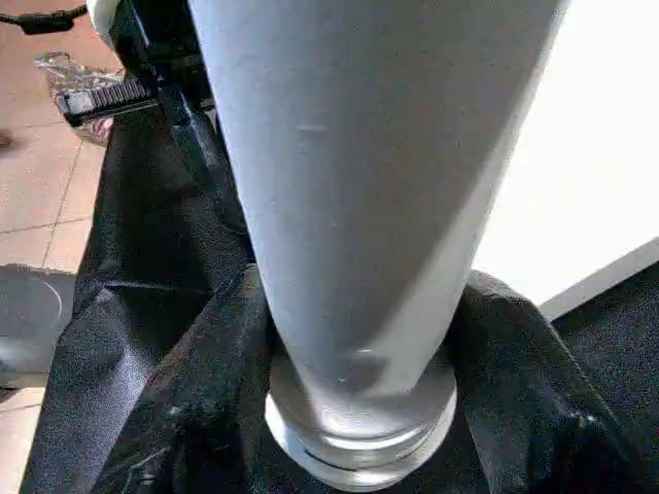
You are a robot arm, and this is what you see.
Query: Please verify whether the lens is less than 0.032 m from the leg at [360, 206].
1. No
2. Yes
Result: 1
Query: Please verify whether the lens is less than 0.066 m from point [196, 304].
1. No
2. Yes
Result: 1
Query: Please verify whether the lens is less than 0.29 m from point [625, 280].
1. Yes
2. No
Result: 1
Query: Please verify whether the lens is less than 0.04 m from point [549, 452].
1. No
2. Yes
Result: 1
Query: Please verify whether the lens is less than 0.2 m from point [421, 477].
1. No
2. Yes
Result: 2
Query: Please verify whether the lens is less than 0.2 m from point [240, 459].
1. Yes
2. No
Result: 1
